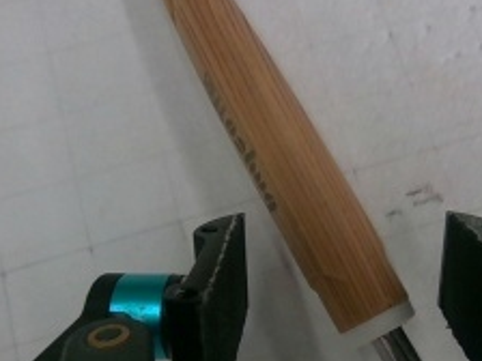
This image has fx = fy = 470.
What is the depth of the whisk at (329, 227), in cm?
10.4
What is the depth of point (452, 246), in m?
0.09
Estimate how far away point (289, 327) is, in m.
0.12
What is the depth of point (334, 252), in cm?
9.8
